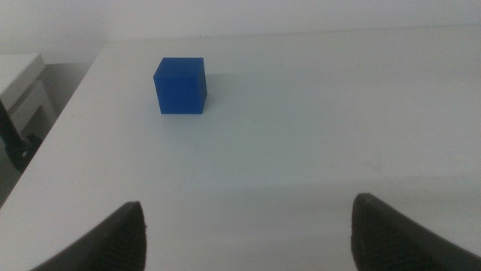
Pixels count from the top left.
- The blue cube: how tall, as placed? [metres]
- It stands 0.054m high.
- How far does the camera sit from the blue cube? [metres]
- 0.370m, roughly.
